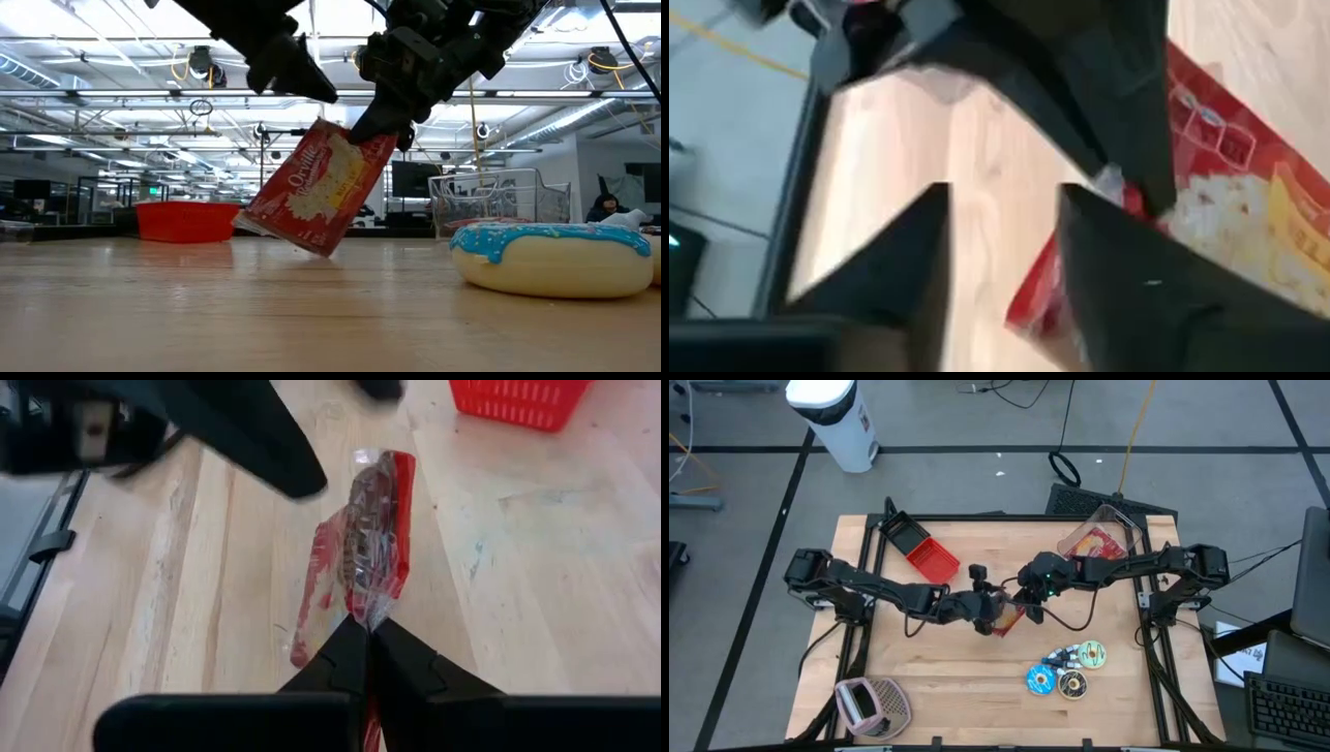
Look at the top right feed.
Do the fingers need to come up or go down in the wrist cam's view to aim at the bag near (1282, 217)?
down
How far does the bag near (1282, 217) sit to either side of the jaws, in metres?
right by 0.081
Along the gripper's forward direction, how far do the fingertips have left to the bag near (1282, 217), in metres?
0.033
